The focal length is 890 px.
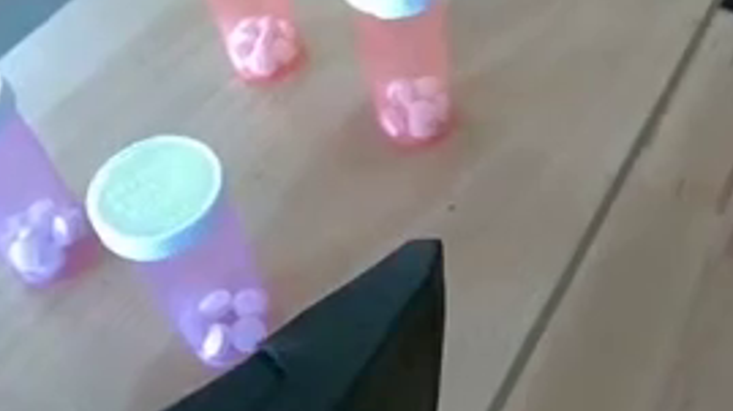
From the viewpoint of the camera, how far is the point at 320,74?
28.3 cm

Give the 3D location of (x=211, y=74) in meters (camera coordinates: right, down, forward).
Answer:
(-0.048, -0.042, 0.290)

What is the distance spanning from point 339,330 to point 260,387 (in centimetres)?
1.2

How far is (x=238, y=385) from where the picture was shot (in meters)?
0.072

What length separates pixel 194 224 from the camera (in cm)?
18.1

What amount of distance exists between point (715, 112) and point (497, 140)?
22.6cm

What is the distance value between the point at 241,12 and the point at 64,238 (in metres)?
0.078

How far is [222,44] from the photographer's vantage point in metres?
0.297

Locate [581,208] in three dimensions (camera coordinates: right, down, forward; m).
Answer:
(0.059, 0.001, 0.238)

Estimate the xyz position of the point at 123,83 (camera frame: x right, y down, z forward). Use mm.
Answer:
(-74, -39, 293)

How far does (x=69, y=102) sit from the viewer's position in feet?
0.954

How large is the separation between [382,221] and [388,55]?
0.046 meters

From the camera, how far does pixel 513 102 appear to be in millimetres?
264

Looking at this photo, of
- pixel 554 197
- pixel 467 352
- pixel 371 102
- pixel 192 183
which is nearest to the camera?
pixel 192 183

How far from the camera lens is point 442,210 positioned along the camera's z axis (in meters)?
0.246

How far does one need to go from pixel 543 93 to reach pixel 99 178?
13.3 cm

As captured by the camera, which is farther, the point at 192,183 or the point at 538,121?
the point at 538,121

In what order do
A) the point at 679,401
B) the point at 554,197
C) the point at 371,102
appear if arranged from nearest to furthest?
the point at 554,197 → the point at 371,102 → the point at 679,401

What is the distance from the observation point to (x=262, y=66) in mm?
280

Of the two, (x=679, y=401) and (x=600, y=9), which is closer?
(x=600, y=9)

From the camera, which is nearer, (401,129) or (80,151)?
(401,129)

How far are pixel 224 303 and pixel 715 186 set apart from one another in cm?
27.8

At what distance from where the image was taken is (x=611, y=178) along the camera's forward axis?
24.2cm
